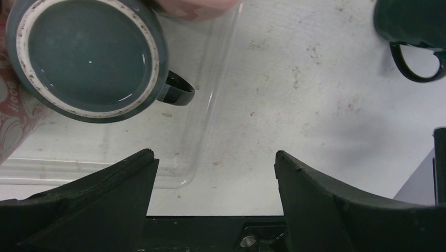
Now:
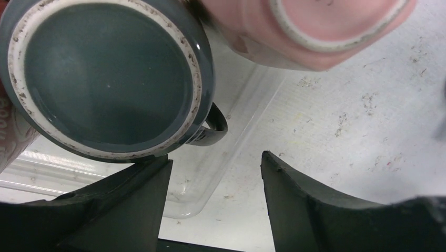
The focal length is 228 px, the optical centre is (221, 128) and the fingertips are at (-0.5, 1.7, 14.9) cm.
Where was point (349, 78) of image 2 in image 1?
[290, 35]
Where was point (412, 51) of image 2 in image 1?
[335, 2]
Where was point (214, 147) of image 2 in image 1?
[192, 117]
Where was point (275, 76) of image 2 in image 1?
[227, 44]
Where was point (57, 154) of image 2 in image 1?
[60, 149]
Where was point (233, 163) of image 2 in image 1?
[213, 129]
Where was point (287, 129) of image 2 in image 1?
[251, 90]
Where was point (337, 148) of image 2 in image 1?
[299, 100]
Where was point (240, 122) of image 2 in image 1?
[208, 90]
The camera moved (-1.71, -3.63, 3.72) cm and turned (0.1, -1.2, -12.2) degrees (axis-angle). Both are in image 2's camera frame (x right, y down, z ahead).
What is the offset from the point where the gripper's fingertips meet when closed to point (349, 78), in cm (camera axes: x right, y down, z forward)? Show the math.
In image 1: (290, 35)
Lens distortion: small
Corrected for the turn = (290, 35) rotated by (-0.1, 1.2, 12.2) degrees = (313, 52)
Parallax in x = 313 - 349 = -36 px
Pixels from centre = 313 - 221 = 92 px
Depth = (focal length · move right - pixels from centre · move ahead) / parallax = (228 · (-1.71) - 92 · 3.72) / (-36) = (-389.88 - 342.24) / (-36) = -732.12 / (-36) = 20.3 cm
Right of the camera = (x - centre x) · depth / focal length = (349 - 221) · 20.3 / 228 = 11.4 cm
Down from the camera = (y - centre y) · depth / focal length = (78 - 128) · 20.3 / 228 = -4.5 cm
From the fingertips = (right, down, depth) - fingertips = (11.4, -4.5, 20.3) - (-0.5, 1.7, 14.9) = (11.9, -6.2, 5.4) cm
Between the fingers? no
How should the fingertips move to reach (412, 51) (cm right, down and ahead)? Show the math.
In image 1: (335, 2)
Lens distortion: small
Corrected for the turn = (335, 2) rotated by (-0.1, 1.2, 12.2) degrees = (365, 29)
Parallax in x = 365 - 412 = -47 px
Pixels from centre = 365 - 221 = 144 px
Depth = (focal length · move right - pixels from centre · move ahead) / parallax = (228 · (-1.71) - 144 · 3.72) / (-47) = (-389.88 - 535.68) / (-47) = -925.56 / (-47) = 19.7 cm
Right of the camera ≈ 16.7 cm
Down from the camera ≈ -6.8 cm
From the fingertips = (right, down, depth) - fingertips = (16.7, -6.8, 19.7) - (-0.5, 1.7, 14.9) = (17.2, -8.5, 4.8) cm
Between the fingers? no
